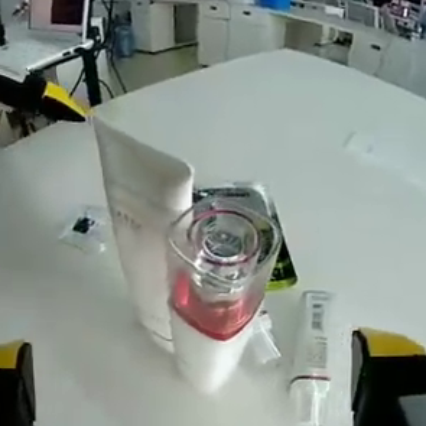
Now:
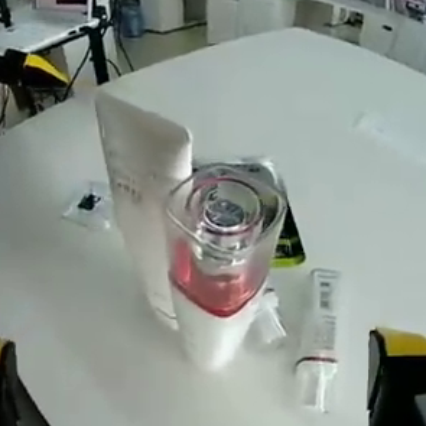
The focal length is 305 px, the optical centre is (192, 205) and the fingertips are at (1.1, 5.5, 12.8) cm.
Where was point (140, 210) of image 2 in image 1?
[140, 238]
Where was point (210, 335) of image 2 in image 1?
[206, 357]
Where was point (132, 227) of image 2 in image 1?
[130, 253]
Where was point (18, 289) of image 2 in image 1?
[13, 309]
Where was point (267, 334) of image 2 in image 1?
[262, 355]
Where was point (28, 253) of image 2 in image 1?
[24, 274]
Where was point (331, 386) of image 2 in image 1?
[325, 403]
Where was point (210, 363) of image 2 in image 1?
[206, 383]
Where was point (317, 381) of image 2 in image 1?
[311, 399]
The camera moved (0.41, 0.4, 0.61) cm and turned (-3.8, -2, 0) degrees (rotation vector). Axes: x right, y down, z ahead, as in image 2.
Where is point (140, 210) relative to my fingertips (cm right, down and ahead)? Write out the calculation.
Same point in image 1: (140, 238)
Lens distortion: small
Corrected for the turn = (140, 238) rotated by (3.8, 2, 0) degrees = (151, 218)
Parallax in x = 151 − 140 = 11 px
Pixels from centre = 151 − 192 = -41 px
Depth = (focal length × move right − pixels from centre × move ahead) ÷ parallax = (305 × 0.41 − (-41) × 0.61) ÷ 11 = (125.05 − (-25.01)) ÷ 11 = 150.06 ÷ 11 = 13.6 cm
Right of the camera = (x − centre x) × depth ÷ focal length = (140 − 192) × 13.6 ÷ 305 = -2.3 cm
Down from the camera = (y − centre y) × depth ÷ focal length = (210 − 205) × 13.6 ÷ 305 = 0.2 cm
Offset = (right, down, depth) − fingertips = (-2.3, 0.2, 13.6) − (1.1, 5.5, 12.8) = (-3.4, -5.3, 0.8) cm
Between the fingers? no
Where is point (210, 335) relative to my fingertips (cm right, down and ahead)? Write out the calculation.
Same point in image 1: (206, 357)
Lens distortion: too large to triangulate
Estimated depth ≈ 14.6 cm
Right of the camera ≈ 0.9 cm
Down from the camera ≈ 6.7 cm
Offset = (right, down, depth) − fingertips = (0.9, 6.7, 14.6) − (1.1, 5.5, 12.8) = (-0.2, 1.2, 1.8) cm
Between the fingers? no
